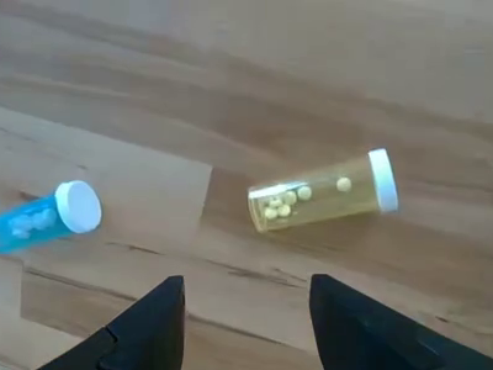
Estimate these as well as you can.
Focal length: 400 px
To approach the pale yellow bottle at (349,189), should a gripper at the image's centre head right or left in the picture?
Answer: right
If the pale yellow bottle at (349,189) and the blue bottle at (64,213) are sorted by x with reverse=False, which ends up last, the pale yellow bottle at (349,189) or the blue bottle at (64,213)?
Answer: the pale yellow bottle
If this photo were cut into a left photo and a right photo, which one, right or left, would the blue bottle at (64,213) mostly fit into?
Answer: left
